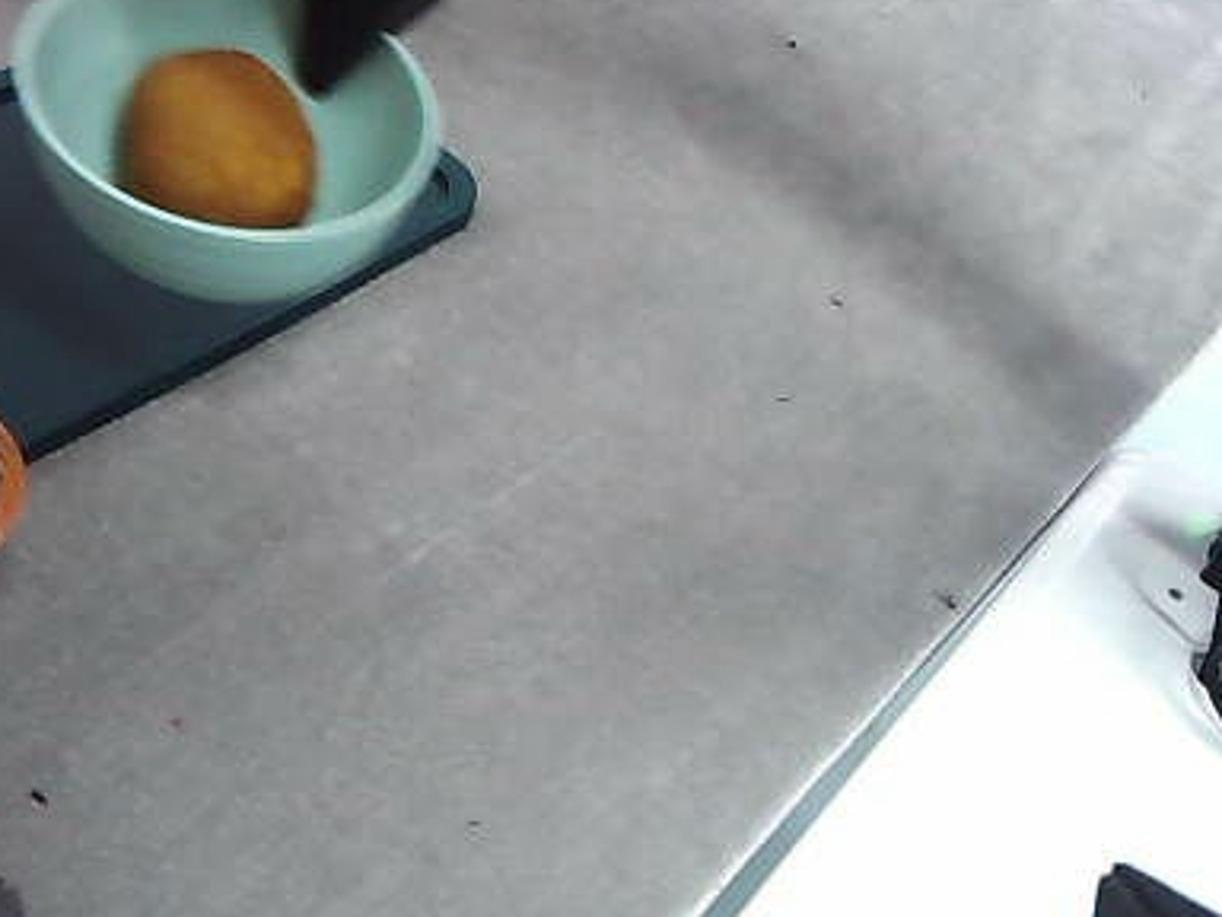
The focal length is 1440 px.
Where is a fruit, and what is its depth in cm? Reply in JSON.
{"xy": [217, 141], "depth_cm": 49.0}
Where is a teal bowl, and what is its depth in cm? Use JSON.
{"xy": [119, 14], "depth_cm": 49.2}
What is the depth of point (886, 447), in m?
0.573
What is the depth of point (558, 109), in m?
0.662
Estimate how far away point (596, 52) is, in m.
0.700
